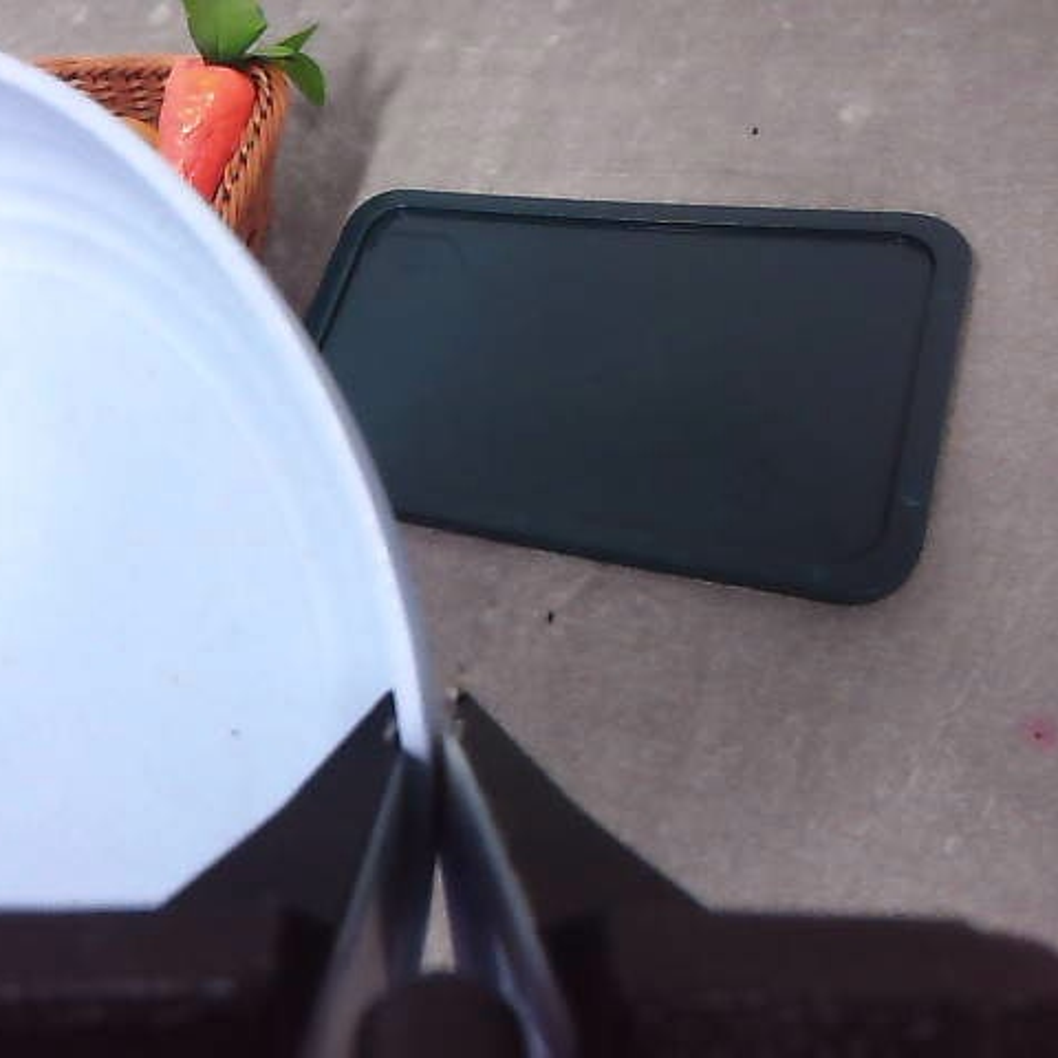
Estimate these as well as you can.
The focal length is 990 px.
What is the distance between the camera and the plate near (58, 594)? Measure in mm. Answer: Roughly 192 mm from the viewpoint.
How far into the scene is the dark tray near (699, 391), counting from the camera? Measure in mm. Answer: The camera is 390 mm from the dark tray near (699, 391).
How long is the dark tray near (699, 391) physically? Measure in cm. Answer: It's about 26.9 cm long.
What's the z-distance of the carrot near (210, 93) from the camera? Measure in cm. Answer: It's 44.4 cm away.
